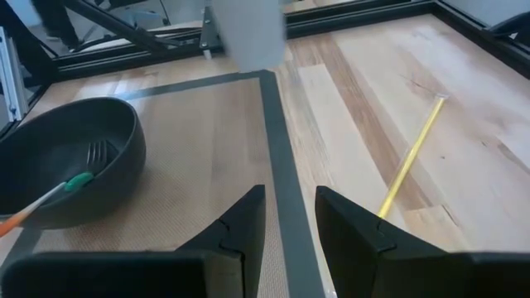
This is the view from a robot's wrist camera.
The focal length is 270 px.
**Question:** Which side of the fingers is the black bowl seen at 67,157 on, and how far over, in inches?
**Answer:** 9.5 inches left

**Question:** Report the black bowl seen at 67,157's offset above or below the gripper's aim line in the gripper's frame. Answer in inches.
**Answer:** 2.4 inches down

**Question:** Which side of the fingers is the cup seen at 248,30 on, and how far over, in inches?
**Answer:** 1.1 inches left

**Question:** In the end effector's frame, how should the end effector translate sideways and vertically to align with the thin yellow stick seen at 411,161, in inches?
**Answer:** 5.5 inches right, then 2.0 inches down

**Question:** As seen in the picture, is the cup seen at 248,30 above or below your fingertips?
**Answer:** above

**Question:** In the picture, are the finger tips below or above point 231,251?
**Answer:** above

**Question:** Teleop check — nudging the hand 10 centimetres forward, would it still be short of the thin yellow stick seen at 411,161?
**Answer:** yep

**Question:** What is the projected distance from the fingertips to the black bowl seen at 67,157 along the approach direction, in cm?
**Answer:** approx. 18.8 centimetres

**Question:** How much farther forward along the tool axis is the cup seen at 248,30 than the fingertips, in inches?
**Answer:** approx. 7.7 inches

